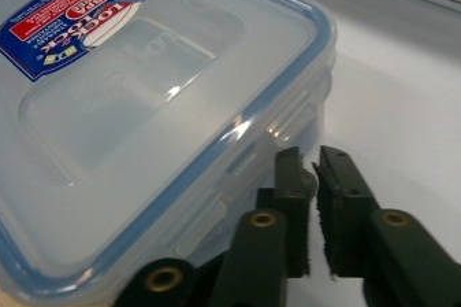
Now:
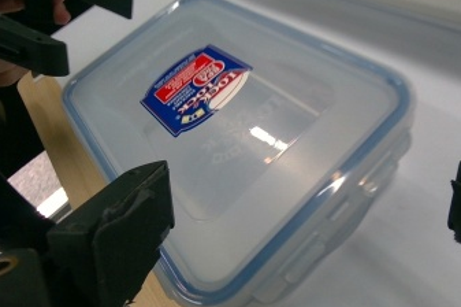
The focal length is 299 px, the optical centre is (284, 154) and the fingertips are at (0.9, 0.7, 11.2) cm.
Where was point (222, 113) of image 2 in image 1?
[100, 50]
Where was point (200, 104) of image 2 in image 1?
[72, 41]
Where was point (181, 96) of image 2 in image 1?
[47, 32]
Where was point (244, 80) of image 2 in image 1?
[132, 12]
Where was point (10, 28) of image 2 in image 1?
out of view
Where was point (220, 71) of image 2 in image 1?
[103, 2]
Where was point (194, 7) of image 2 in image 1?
out of view
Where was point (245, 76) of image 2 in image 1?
[134, 7]
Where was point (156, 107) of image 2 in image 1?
[11, 45]
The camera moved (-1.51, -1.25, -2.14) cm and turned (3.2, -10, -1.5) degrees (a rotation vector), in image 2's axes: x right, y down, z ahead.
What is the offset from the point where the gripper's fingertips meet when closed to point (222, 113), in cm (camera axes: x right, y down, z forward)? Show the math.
Match in image 1: (100, 50)
Lens distortion: small
Without the rotation = (100, 50) rotated by (-3.2, 10, 1.5) degrees = (170, 72)
Parallax in x = 170 − 222 = -52 px
Pixels from centre = 170 − 284 = -114 px
Depth = (focal length × move right − pixels from centre × move ahead) / parallax = (299 × (-1.51) − (-114) × (-2.14)) / (-52) = (-451.49 − 243.96) / (-52) = -695.45 / (-52) = 13.4 cm
Right of the camera = (x − centre x) × depth / focal length = (222 − 284) × 13.4 / 299 = -2.8 cm
Down from the camera = (y − centre y) × depth / focal length = (113 − 154) × 13.4 / 299 = -1.8 cm
Offset = (right, down, depth) − fingertips = (-2.8, -1.8, 13.4) − (0.9, 0.7, 11.2) = (-3.7, -2.5, 2.2) cm
Is that point where the fingertips would close? no
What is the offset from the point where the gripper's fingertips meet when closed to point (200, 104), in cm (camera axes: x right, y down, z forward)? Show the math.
Match in image 1: (72, 41)
Lens distortion: small
Without the rotation = (72, 41) rotated by (-3.2, 10, 1.5) degrees = (148, 65)
Parallax in x = 148 − 200 = -52 px
Pixels from centre = 148 − 284 = -136 px
Depth = (focal length × move right − pixels from centre × move ahead) / parallax = (299 × (-1.51) − (-136) × (-2.14)) / (-52) = (-451.49 − 291.04) / (-52) = -742.53 / (-52) = 14.3 cm
Right of the camera = (x − centre x) × depth / focal length = (200 − 284) × 14.3 / 299 = -4.0 cm
Down from the camera = (y − centre y) × depth / focal length = (104 − 154) × 14.3 / 299 = -2.4 cm
Offset = (right, down, depth) − fingertips = (-4.0, -2.4, 14.3) − (0.9, 0.7, 11.2) = (-4.9, -3.1, 3.1) cm
Is that point where the fingertips would close? no
